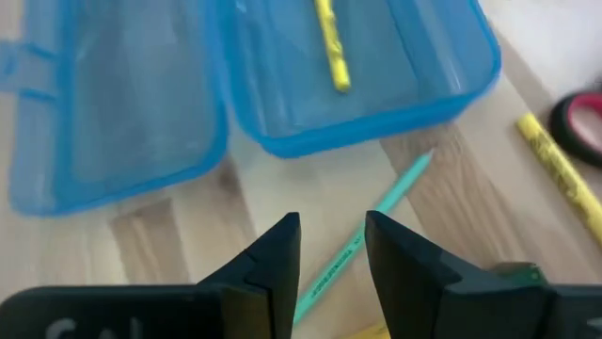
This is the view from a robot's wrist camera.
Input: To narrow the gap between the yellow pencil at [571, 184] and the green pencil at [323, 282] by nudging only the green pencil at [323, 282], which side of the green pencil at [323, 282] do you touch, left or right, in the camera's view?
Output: Left
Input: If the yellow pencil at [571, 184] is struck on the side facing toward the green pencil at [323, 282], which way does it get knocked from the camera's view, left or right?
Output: Right
